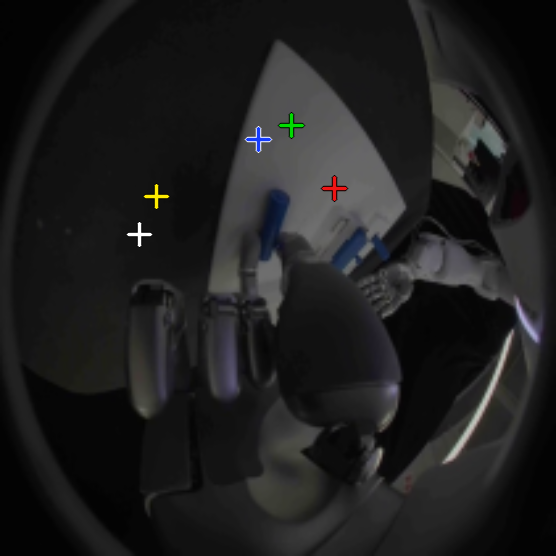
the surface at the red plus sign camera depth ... 126 millimeters.
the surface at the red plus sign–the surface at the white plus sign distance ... 155 millimeters.
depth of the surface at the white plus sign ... 78 millimeters.
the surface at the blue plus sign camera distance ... 73 millimeters.
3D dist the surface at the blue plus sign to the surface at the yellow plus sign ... 63 millimeters.
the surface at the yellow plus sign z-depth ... 70 millimeters.
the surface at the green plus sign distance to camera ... 73 millimeters.
